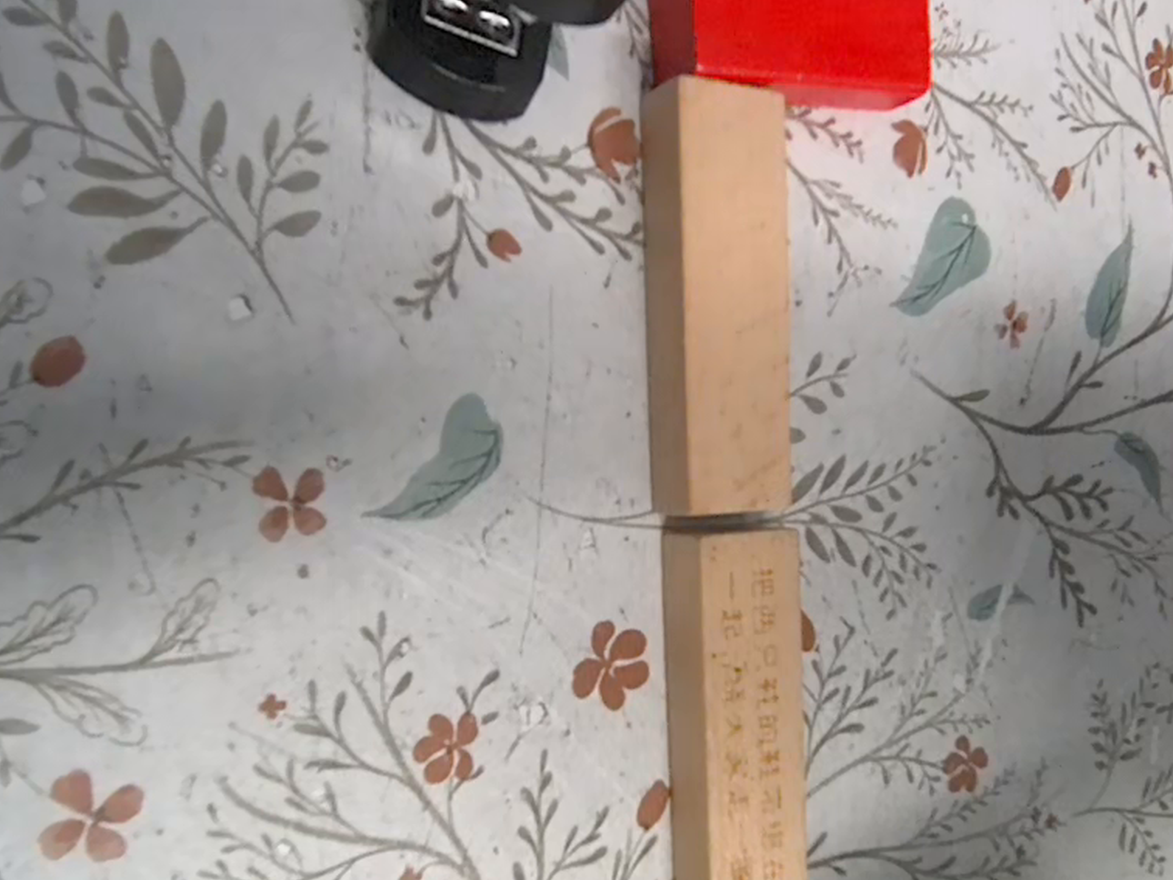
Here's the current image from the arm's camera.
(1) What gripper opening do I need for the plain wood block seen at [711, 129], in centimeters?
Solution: Just about 2.8 cm.
